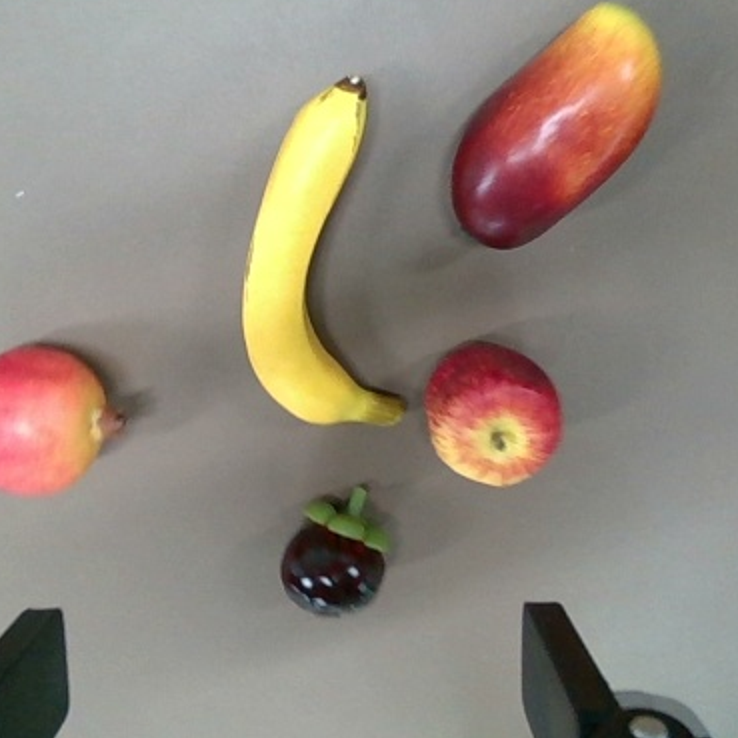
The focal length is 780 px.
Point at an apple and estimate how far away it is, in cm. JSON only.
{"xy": [491, 413], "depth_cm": 38.9}
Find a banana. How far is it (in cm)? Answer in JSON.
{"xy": [297, 263], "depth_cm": 38.8}
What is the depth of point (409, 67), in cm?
38.2
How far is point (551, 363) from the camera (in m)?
0.445
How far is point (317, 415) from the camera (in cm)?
42.7
